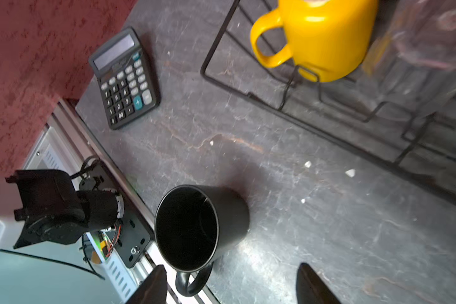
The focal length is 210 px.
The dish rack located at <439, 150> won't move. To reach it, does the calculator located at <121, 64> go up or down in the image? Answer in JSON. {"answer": "down"}
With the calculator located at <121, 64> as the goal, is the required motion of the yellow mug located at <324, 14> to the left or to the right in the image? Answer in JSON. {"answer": "left"}
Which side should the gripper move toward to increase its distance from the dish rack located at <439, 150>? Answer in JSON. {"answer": "left"}
